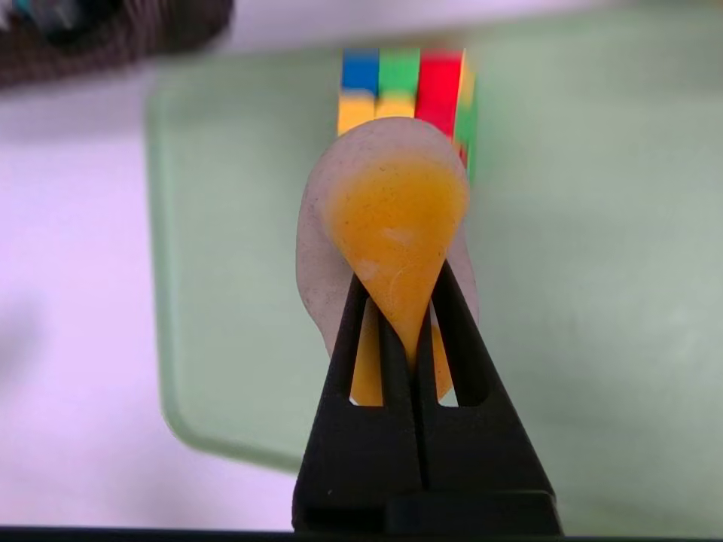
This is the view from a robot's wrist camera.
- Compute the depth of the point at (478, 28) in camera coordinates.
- ~252mm.
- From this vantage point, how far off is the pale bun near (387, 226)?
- ~98mm.
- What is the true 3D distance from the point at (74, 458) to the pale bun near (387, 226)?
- ~448mm.
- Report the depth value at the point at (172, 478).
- ~379mm.
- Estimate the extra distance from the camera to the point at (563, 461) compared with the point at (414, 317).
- ~171mm.
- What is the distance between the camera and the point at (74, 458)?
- ~421mm.
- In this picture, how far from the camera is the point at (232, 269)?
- ~332mm.
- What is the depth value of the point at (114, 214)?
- ~369mm.
